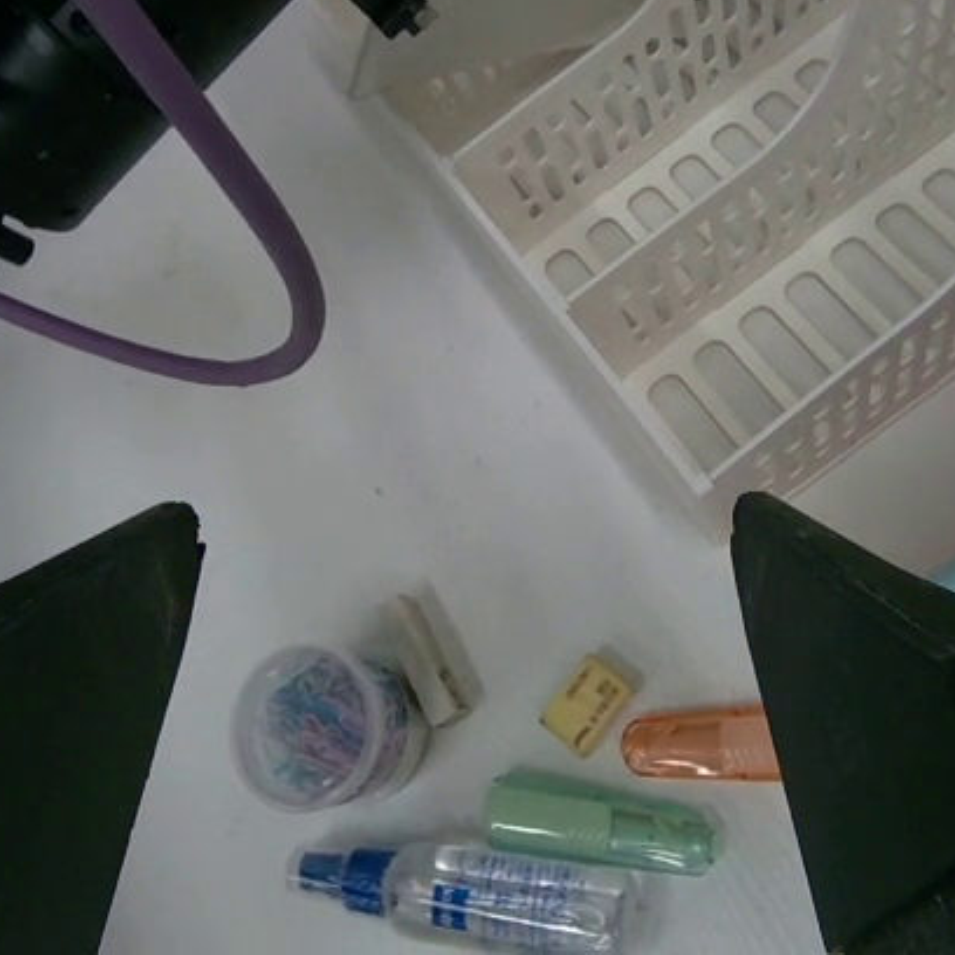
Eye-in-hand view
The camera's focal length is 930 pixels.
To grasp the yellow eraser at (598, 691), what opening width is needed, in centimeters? 2.1 centimeters.
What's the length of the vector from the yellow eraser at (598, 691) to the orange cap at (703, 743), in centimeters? 4.2 centimeters.
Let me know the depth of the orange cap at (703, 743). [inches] 13.0 inches.
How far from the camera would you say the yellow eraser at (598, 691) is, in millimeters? 348 millimeters.
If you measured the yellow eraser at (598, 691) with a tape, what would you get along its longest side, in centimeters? 3.3 centimeters.
